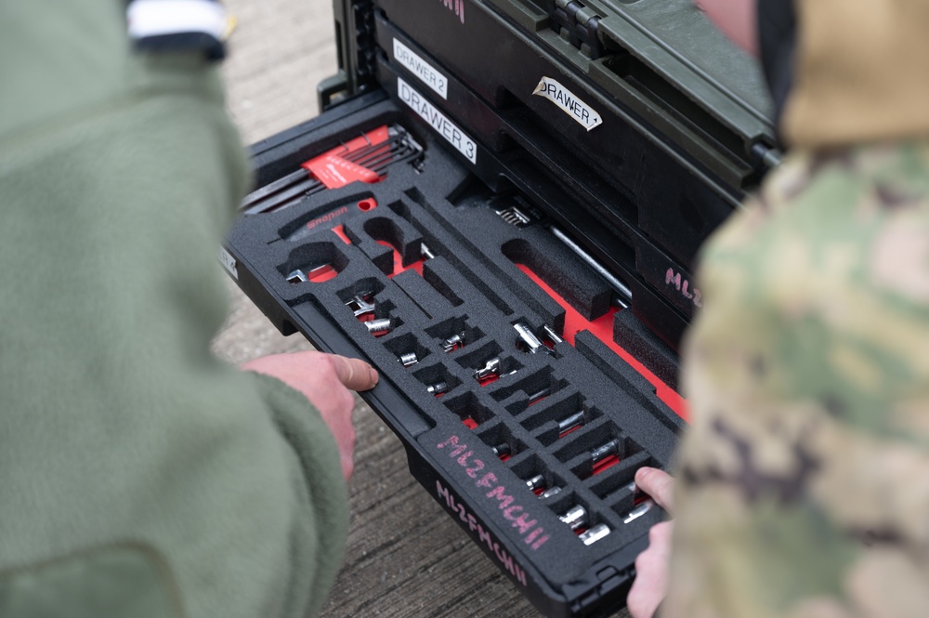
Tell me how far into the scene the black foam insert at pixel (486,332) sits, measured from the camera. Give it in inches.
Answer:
55.8 in
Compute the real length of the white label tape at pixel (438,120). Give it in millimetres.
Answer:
97 mm
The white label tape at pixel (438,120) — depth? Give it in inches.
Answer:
61.5 in
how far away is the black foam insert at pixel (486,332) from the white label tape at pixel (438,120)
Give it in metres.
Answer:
0.240 m
